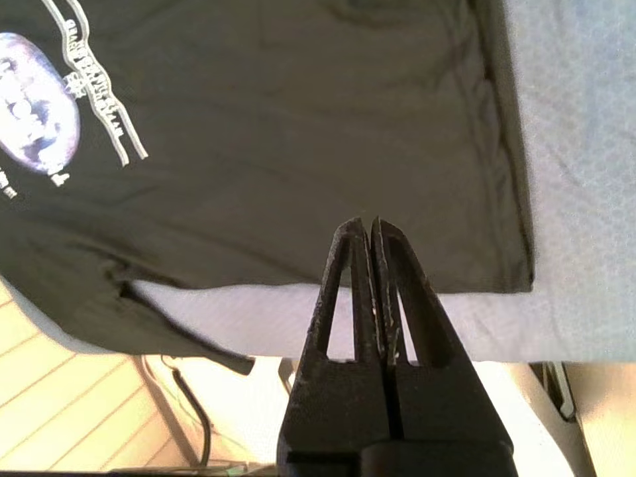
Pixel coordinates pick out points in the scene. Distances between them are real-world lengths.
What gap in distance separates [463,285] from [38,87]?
45.3 cm

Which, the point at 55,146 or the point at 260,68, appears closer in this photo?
the point at 260,68

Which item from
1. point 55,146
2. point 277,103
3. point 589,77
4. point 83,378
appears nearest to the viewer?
point 589,77

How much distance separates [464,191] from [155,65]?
0.896ft

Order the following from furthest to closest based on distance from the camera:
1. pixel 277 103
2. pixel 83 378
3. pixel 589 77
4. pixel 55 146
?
pixel 83 378
pixel 55 146
pixel 277 103
pixel 589 77

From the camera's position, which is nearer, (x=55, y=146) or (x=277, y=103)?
(x=277, y=103)

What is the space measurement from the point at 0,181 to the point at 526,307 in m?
0.580

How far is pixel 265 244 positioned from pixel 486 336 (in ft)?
0.675

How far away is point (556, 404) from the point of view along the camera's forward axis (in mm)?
727

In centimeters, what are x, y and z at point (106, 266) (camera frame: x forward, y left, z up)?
(46.6, 22.8, -3.1)

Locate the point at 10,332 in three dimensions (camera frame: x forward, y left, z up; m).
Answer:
(1.265, 0.900, -0.277)

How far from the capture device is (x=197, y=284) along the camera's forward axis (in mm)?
444

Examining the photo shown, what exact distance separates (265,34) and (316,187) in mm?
118

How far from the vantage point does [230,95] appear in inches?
13.34

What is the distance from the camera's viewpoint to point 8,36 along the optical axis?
42.6 centimetres

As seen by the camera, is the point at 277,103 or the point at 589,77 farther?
the point at 277,103

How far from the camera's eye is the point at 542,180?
0.271 meters

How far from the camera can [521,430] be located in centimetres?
70.8

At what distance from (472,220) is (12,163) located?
19.81 inches

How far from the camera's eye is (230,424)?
1564mm

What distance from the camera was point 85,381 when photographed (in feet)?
4.675

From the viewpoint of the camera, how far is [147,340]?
539mm

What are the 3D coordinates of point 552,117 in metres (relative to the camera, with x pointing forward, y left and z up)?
(0.256, -0.145, 0.074)
